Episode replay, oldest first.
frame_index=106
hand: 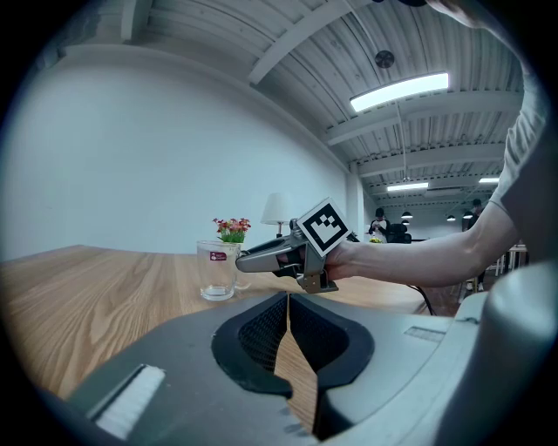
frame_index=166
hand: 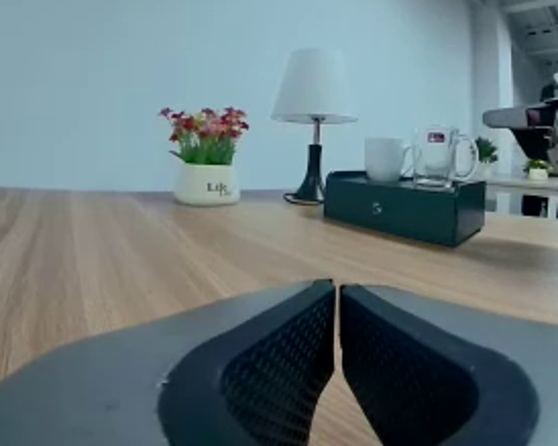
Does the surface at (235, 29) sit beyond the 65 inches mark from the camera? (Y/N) N.
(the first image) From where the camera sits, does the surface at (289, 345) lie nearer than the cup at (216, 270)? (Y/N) Y.
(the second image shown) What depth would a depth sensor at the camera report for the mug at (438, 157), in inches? 16.9 inches.
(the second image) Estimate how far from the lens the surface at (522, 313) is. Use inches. 8.2 inches.
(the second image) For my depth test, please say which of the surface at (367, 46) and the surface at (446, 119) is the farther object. The surface at (446, 119).
